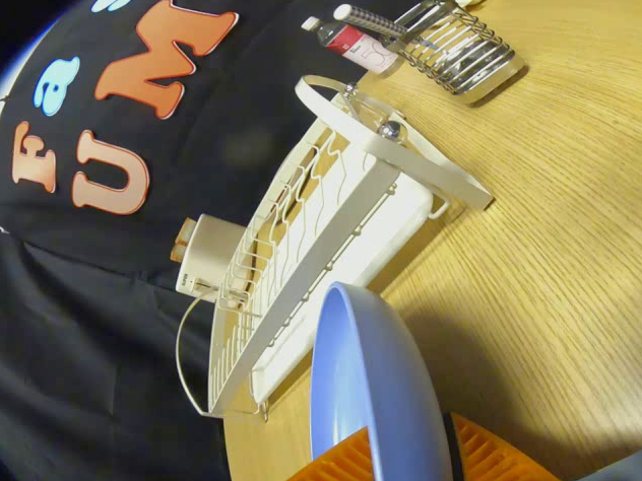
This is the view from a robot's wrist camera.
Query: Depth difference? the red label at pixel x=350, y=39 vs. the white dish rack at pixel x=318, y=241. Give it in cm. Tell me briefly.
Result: 25.0 cm.
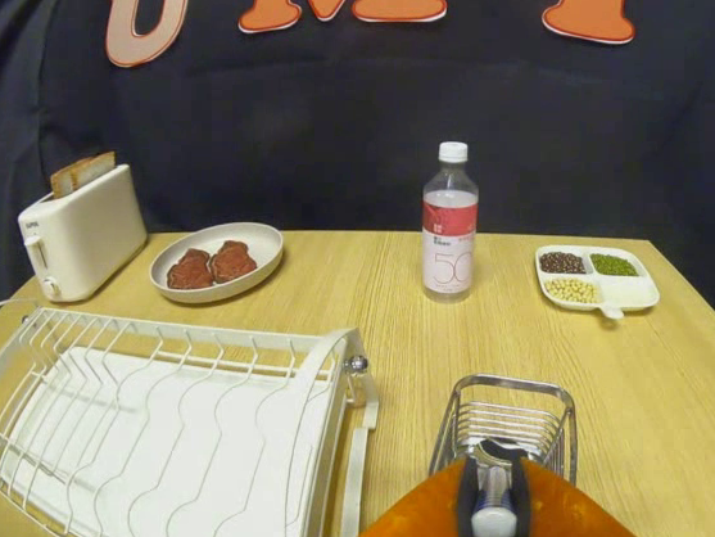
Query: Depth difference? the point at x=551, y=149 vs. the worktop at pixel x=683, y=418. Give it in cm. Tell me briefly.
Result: 35.8 cm.
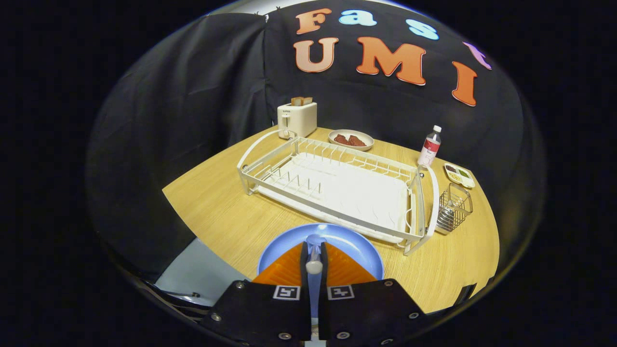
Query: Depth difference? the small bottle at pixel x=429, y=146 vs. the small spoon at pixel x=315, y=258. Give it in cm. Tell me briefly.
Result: 30.9 cm.
